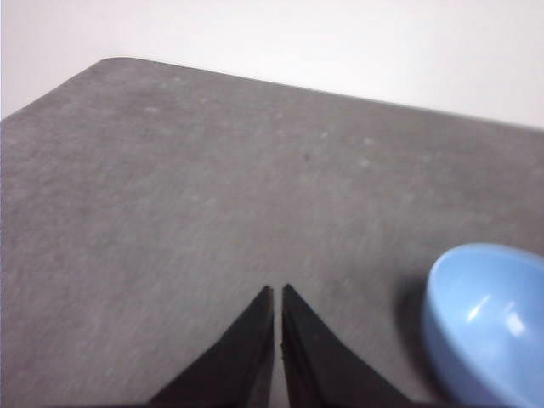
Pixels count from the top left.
How much lateral travel brings the tool tip in line with the bowl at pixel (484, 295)?
(1) 15.1 centimetres to the right (2) 15.1 centimetres to the left
Answer: 1
how far ahead along the gripper direction is the bowl
(1) 25.8 centimetres (2) 14.0 centimetres
Answer: 2
